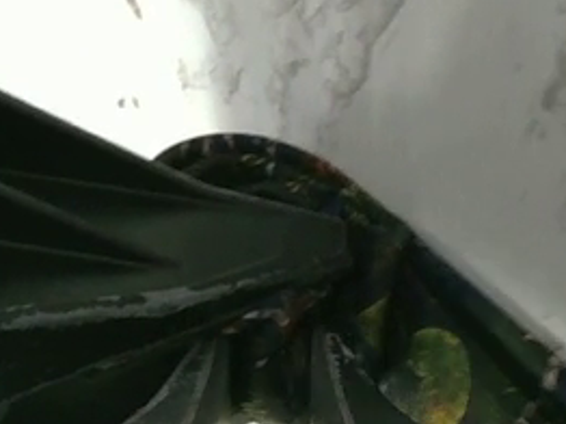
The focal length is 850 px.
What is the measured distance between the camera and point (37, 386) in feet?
0.39

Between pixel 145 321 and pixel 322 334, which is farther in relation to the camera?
pixel 322 334

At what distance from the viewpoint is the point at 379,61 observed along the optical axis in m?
0.15

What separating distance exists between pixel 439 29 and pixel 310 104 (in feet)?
0.15

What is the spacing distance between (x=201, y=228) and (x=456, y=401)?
0.05 metres

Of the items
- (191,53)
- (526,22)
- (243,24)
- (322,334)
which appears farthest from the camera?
(191,53)

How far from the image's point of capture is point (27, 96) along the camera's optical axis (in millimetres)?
381

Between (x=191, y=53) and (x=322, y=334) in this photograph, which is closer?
(x=322, y=334)

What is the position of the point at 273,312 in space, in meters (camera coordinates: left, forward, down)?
(0.002, 0.146, 0.017)

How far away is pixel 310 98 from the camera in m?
0.17

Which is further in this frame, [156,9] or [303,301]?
[156,9]

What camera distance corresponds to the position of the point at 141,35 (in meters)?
0.24

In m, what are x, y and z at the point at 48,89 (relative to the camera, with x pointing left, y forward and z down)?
(0.095, 0.344, -0.050)

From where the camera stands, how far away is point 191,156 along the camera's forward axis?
185 mm

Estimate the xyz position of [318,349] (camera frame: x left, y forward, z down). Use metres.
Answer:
(-0.006, 0.138, 0.023)

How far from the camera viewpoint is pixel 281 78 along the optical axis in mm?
179

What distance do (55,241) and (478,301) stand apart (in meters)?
0.07

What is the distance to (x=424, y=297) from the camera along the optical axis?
151 millimetres

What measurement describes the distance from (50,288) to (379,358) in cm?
6.4

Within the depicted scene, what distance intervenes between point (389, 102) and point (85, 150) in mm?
55

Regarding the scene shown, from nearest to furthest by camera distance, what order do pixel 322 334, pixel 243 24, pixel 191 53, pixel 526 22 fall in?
pixel 526 22 < pixel 322 334 < pixel 243 24 < pixel 191 53

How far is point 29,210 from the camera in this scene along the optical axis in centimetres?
13.6
